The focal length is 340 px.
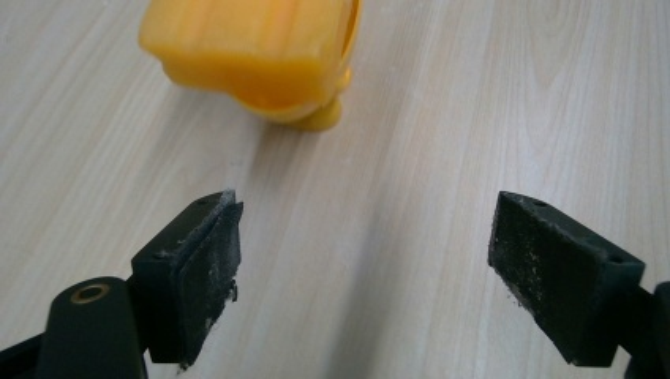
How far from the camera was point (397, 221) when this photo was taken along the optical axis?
0.181 meters

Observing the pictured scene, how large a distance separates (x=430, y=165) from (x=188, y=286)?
0.152 metres

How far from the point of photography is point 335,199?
186 mm

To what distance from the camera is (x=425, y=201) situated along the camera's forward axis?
0.603 feet

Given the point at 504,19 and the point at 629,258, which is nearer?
the point at 629,258

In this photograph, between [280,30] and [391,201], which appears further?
[391,201]

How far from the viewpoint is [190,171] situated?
0.644ft

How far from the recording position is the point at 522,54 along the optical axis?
21.0 cm

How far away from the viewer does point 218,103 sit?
0.210 m

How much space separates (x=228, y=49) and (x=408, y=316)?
140 mm

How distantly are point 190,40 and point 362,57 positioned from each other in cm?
12.1

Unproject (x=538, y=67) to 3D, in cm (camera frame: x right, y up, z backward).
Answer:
(12.3, 7.5, -20.7)

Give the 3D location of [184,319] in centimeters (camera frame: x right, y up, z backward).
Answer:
(-2.9, -2.5, -6.6)

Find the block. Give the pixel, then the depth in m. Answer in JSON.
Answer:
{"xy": [252, 51], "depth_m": 0.117}

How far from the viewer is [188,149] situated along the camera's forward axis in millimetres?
201

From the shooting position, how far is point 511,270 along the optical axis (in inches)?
3.50

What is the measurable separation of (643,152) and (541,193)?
63 mm

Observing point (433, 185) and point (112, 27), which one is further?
point (112, 27)
